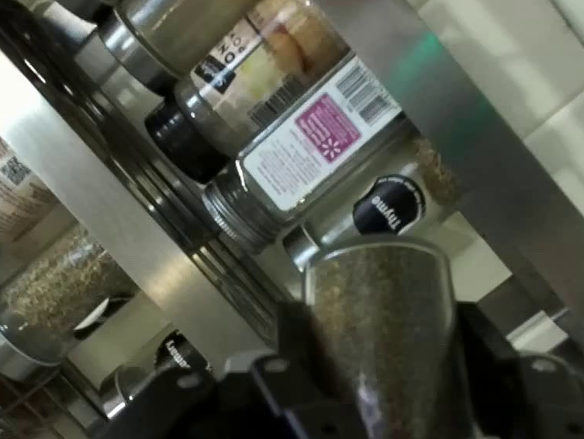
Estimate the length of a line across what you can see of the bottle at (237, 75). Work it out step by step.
Physical size ≈ 4.1 cm
Edge pixels: (212, 49), (276, 117)
Size in pixels = √((276 − 212)² + (117 − 49)²) = 93 px
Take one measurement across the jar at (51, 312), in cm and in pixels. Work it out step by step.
Physical size ≈ 4.0 cm
Edge pixels: (18, 273), (78, 343)
Size in pixels = √((78 − 18)² + (343 − 273)²) = 92 px
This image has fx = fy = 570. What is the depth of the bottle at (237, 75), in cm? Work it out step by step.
Depth = focal length × physical size / size in pixels = 570 × 4.1 / 93 = 25.1 cm
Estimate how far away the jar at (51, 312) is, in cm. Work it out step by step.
Depth = focal length × physical size / size in pixels = 570 × 4.0 / 92 = 24.8 cm
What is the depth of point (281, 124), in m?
0.250
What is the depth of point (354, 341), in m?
0.145
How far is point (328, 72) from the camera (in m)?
0.244
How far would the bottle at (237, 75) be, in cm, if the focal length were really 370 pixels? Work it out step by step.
Depth = focal length × physical size / size in pixels = 370 × 4.1 / 93 = 16.3 cm
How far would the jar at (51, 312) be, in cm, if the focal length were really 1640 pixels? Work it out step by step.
Depth = focal length × physical size / size in pixels = 1640 × 4.0 / 92 = 71.3 cm
